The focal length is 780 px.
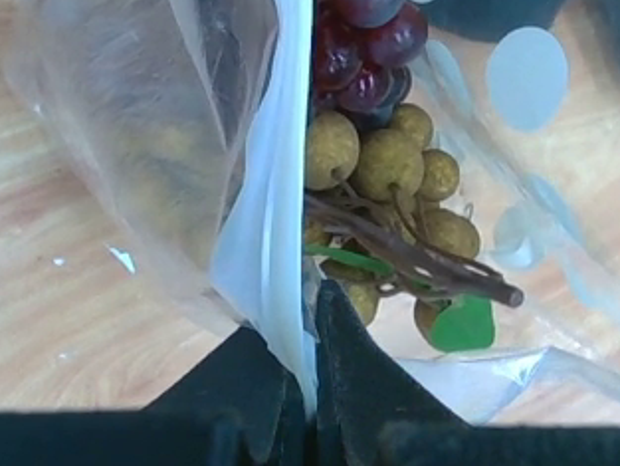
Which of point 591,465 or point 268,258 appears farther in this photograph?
point 268,258

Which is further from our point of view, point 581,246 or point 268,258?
point 581,246

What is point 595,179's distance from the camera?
0.41 m

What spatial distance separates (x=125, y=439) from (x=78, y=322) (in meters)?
0.31

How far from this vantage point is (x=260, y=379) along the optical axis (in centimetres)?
9.3

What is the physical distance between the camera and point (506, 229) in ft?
1.26

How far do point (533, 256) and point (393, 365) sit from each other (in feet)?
1.04

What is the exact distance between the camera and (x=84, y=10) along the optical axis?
302mm

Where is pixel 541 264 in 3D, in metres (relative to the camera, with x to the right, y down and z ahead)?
(0.120, 0.016, 0.402)

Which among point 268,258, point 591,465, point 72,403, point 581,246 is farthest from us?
point 581,246

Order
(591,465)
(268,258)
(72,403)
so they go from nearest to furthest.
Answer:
(591,465) → (268,258) → (72,403)

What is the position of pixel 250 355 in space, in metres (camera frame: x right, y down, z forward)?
(-0.008, 0.016, 0.100)

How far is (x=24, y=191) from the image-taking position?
31.4 cm

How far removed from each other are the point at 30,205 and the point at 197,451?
0.985 feet

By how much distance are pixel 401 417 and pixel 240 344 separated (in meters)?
0.03

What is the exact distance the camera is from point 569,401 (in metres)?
0.42

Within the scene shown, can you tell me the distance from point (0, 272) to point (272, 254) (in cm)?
24.2

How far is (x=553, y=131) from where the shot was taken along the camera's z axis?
0.39 meters

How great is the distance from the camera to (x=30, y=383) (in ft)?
1.07

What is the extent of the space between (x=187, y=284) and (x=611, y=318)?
240mm

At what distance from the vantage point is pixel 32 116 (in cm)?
31.0

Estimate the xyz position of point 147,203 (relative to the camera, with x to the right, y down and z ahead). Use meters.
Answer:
(-0.068, -0.013, 0.324)

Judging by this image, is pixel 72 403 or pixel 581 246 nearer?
pixel 72 403
